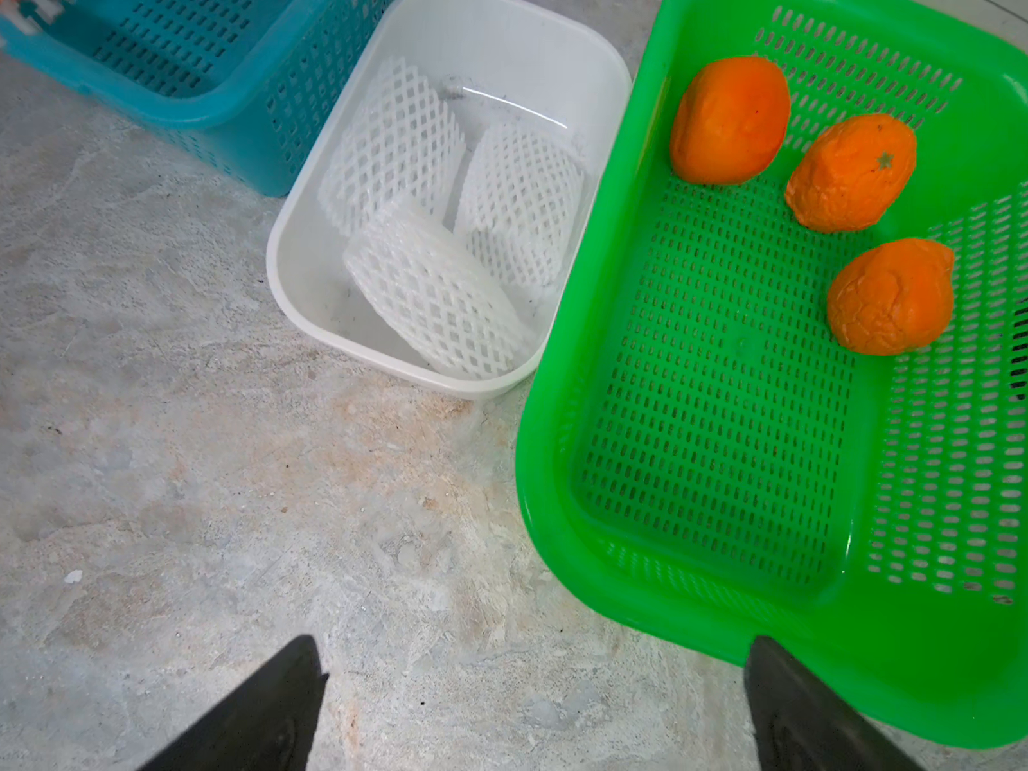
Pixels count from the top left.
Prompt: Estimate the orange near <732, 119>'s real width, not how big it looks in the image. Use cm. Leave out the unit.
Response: 7.2

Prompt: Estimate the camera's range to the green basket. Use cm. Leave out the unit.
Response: 29.3

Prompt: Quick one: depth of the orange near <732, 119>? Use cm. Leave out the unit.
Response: 28.0

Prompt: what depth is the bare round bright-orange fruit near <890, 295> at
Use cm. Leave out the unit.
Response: 26.8

